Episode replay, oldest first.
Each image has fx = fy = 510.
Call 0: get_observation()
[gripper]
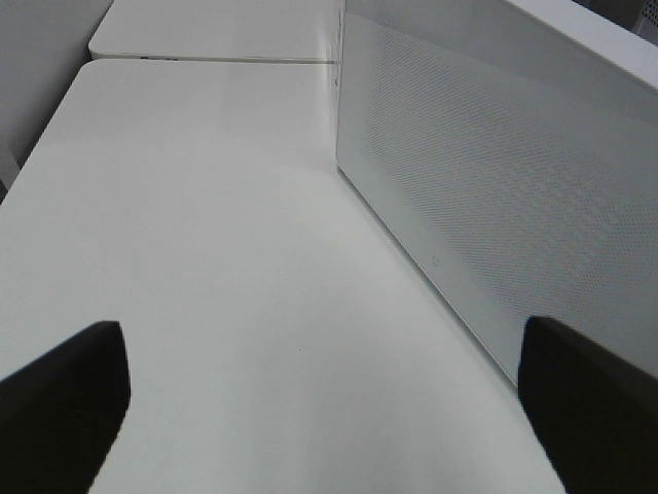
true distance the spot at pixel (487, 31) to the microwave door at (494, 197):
9.7cm
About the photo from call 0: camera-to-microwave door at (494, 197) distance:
31.6cm
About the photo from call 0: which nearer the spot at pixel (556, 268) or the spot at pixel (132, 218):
the spot at pixel (556, 268)
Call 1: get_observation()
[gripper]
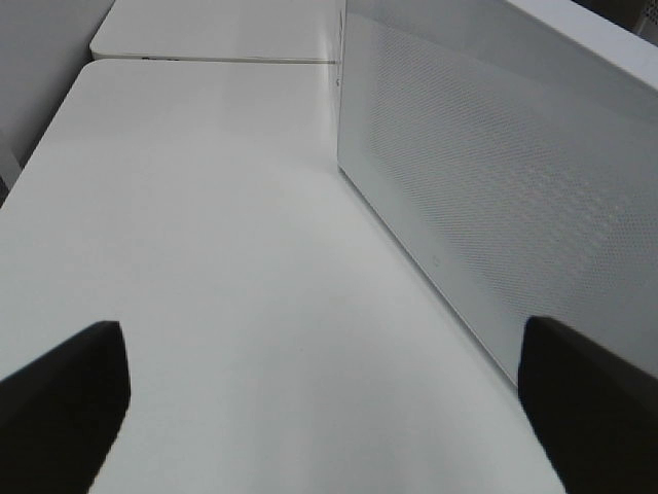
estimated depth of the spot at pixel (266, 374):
37.4cm
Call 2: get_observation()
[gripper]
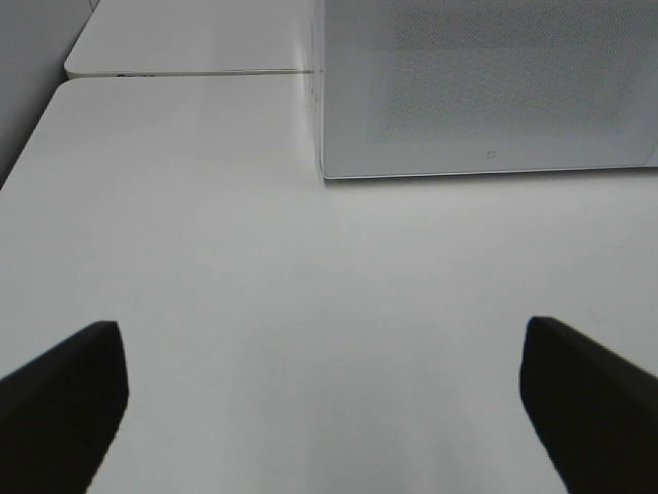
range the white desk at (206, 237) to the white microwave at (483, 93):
28.2cm
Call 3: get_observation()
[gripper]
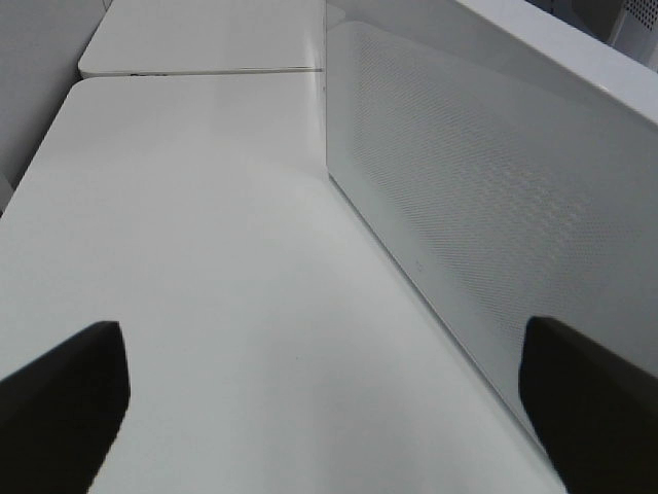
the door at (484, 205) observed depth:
27.4cm
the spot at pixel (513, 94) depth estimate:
22.7cm
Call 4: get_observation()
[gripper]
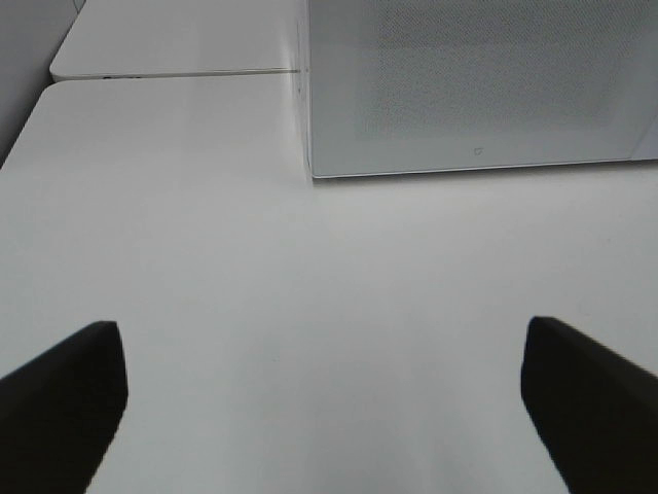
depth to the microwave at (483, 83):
39.7cm
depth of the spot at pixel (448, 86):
39.7cm
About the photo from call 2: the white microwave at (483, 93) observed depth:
44.3cm
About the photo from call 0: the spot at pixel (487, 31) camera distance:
27.6cm
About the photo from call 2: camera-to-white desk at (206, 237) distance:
47.8cm
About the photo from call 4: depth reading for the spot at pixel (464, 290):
38.2cm
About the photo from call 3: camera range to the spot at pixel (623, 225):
19.8cm
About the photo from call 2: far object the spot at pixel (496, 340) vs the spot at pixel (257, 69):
the spot at pixel (257, 69)
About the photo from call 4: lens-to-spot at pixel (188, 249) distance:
42.1cm
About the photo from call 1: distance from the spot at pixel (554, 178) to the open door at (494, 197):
5.2cm
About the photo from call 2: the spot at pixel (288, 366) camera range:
38.3cm
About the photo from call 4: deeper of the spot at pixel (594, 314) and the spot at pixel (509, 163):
the spot at pixel (509, 163)
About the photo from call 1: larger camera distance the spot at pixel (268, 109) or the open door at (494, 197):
the spot at pixel (268, 109)
